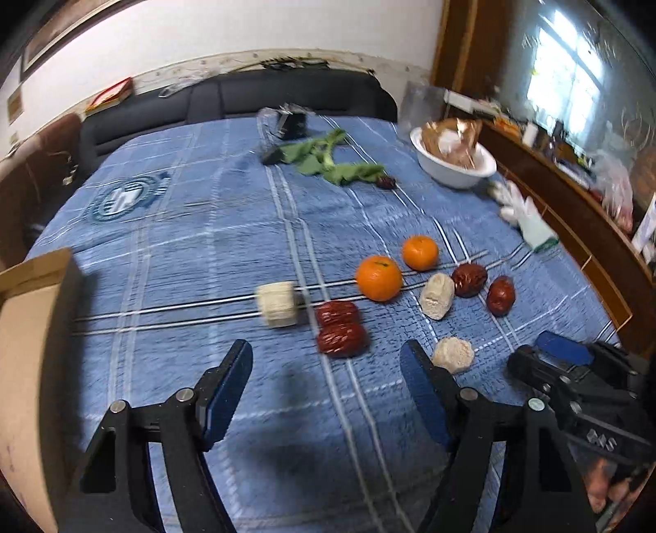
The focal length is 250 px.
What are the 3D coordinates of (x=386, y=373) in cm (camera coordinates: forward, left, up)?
(15.3, -3.9, -6.4)

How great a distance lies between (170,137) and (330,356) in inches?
22.42

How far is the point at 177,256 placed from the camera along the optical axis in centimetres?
20.1

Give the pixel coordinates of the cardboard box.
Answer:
(29, 328)

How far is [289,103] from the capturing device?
0.996m

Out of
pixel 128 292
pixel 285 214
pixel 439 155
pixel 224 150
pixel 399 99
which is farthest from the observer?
pixel 399 99

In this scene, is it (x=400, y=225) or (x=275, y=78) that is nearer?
(x=400, y=225)

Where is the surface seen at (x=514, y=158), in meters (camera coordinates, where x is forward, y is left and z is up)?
(0.576, -0.602, 0.378)

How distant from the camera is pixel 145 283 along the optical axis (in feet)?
0.586

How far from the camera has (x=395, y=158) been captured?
390 mm

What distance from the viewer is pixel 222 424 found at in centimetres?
7.1

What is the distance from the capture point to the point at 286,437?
12.0 centimetres

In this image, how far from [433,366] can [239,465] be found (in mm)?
115

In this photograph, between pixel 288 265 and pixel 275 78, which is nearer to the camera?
pixel 288 265

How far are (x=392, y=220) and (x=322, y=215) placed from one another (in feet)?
0.240

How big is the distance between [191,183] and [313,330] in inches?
10.41

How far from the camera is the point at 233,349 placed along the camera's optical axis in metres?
0.103

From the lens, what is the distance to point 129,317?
15.4 cm
